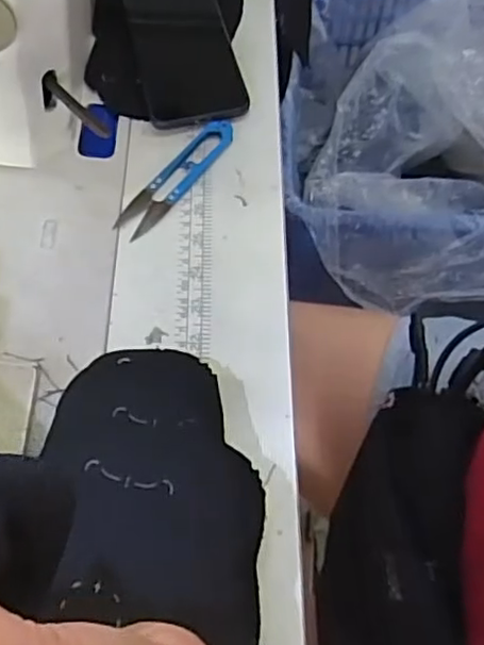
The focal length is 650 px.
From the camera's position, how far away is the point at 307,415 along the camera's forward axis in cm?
56.8

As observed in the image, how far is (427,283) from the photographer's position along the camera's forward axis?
0.660 meters

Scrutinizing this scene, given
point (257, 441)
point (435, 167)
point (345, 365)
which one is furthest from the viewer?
point (435, 167)

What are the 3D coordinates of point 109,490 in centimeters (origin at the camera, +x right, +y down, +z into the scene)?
(-6.7, 8.0, 32.8)

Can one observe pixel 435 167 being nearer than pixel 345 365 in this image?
No

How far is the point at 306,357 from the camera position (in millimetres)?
594

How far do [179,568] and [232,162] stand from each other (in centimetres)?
27.9

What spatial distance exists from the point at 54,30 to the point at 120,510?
27.1 cm

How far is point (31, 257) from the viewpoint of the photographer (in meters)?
0.427

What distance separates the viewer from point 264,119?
1.606 ft

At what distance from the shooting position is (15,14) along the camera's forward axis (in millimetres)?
328

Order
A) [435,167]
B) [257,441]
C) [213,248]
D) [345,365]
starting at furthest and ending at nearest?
[435,167]
[345,365]
[213,248]
[257,441]

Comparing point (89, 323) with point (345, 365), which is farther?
point (345, 365)

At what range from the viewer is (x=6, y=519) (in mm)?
203

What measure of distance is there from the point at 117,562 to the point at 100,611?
0.83 inches

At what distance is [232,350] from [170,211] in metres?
0.111

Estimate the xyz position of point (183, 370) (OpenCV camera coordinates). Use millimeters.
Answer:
(-35, 25, 376)

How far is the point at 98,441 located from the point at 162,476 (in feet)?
0.125

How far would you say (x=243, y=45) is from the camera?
20.78 inches

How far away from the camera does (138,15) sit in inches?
20.85

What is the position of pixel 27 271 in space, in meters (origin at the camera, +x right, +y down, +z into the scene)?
(-0.146, -0.035, 0.422)

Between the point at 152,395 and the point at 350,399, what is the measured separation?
0.253 metres

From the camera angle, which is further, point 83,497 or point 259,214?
point 259,214
